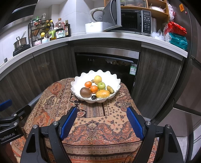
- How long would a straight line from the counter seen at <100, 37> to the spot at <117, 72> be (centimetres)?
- About 30.1 cm apart.
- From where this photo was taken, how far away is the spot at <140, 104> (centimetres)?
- It's about 64.6 cm away.
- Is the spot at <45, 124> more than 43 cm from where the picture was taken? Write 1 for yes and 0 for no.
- 0
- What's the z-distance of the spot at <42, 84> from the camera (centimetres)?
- 52.4 cm, roughly.
